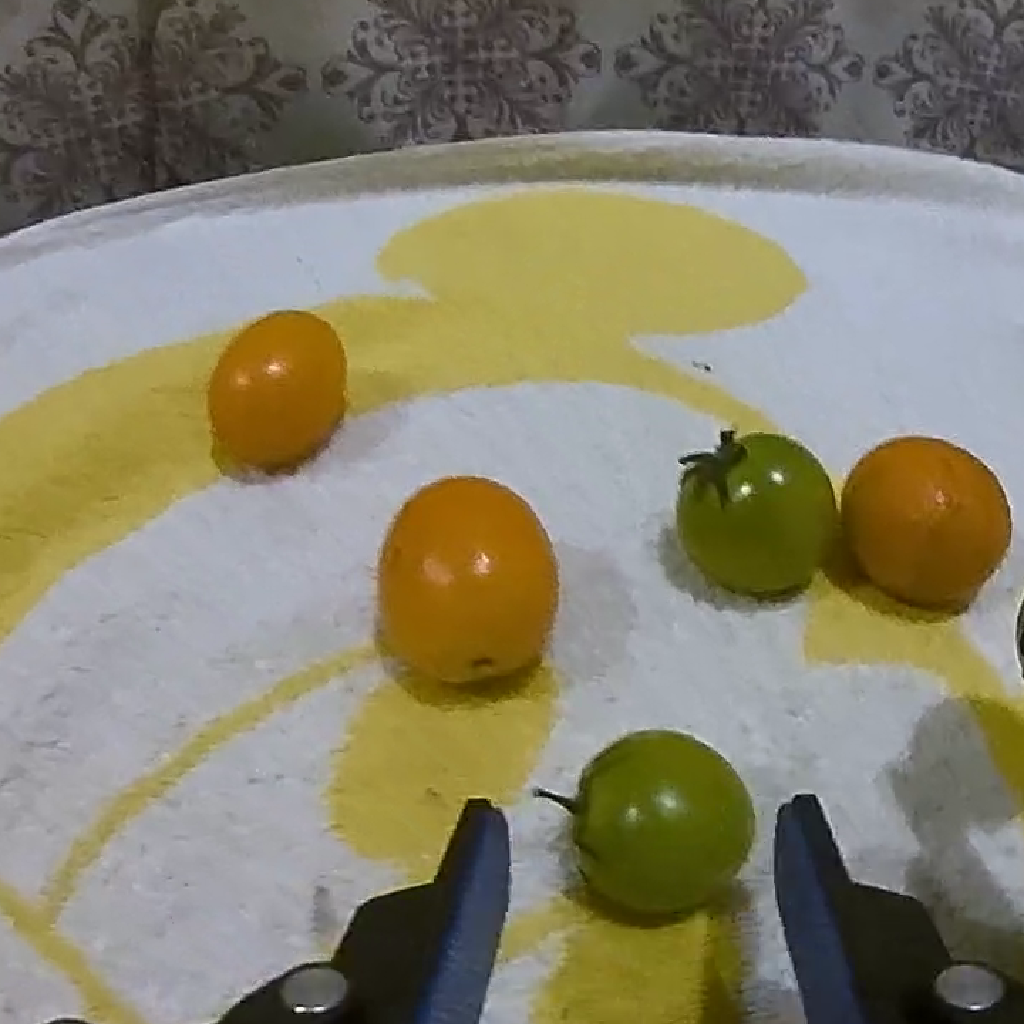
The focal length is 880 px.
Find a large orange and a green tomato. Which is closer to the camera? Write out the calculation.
Large orange: at (464, 580), depth: about 15.8 cm
Green tomato: at (757, 516), depth: about 18.0 cm
Comparison: 15.8 < 18.0
Answer: large orange
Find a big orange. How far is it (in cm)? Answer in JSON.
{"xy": [282, 376], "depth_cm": 19.9}
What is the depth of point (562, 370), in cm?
24.5
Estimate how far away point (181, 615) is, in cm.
17.5
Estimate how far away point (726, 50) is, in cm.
40.1
